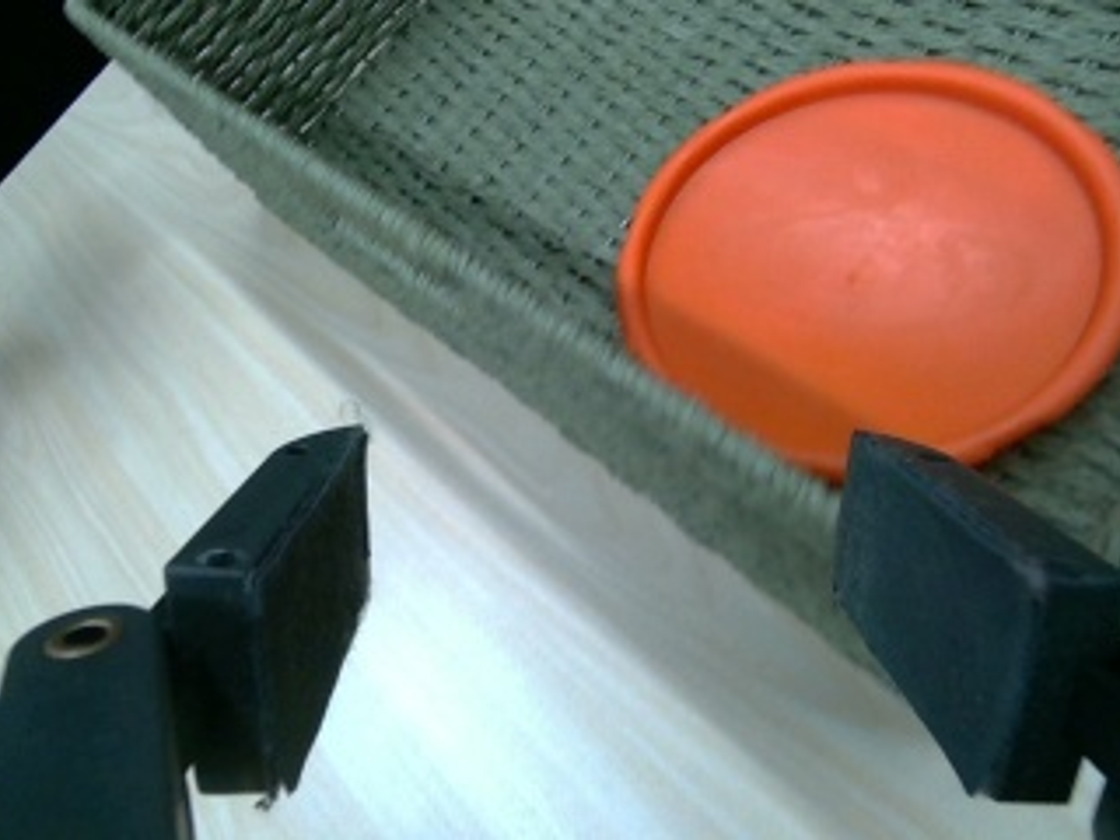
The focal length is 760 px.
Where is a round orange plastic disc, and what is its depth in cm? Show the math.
Location: (883, 264)
Edges: (699, 137), (1089, 391)
Apparent size = √((1089 − 699)² + (391 − 137)²) = 465 px
True size ≈ 14.4 cm
Depth = focal length × true size ÷ apparent size = 760 × 14.4 ÷ 465 = 23.5 cm
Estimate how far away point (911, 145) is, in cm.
24.6
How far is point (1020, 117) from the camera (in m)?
0.23
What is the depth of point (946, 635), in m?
0.08
